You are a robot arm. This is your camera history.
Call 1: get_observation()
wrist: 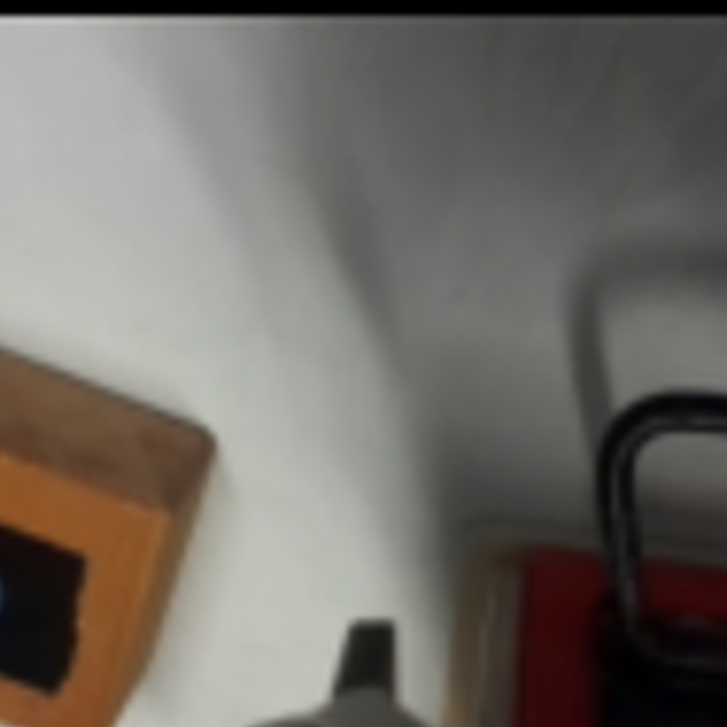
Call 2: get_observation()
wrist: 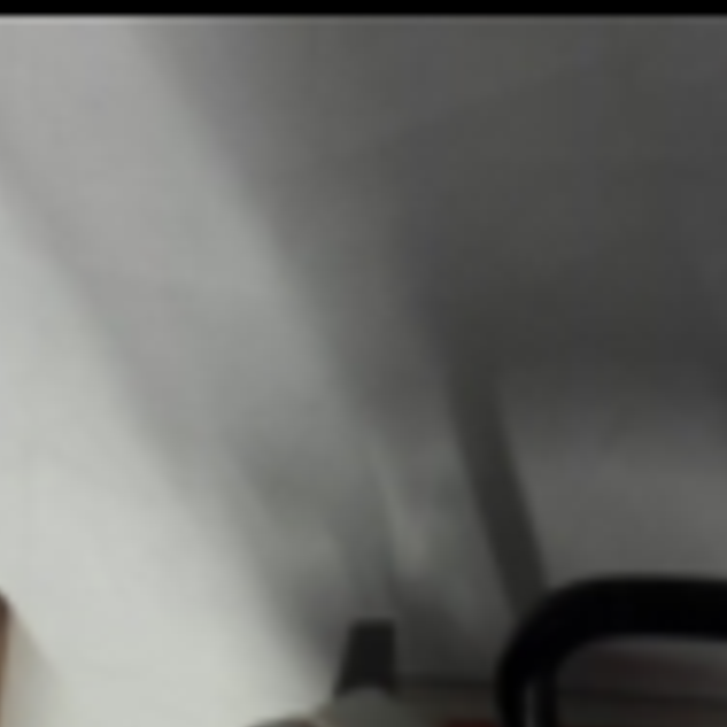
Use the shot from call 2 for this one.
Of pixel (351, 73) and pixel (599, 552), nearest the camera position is pixel (351, 73).
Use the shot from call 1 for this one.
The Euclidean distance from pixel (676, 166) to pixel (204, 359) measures 4.8 inches.
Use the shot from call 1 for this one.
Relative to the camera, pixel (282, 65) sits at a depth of 8.5 inches.
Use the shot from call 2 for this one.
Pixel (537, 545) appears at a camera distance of 6.4 inches.
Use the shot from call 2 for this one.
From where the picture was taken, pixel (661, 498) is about 6.1 inches away.
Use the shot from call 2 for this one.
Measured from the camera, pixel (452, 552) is 6.6 inches away.
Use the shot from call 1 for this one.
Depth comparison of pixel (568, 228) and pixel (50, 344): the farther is pixel (50, 344).
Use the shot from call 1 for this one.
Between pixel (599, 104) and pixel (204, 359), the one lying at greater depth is pixel (204, 359).
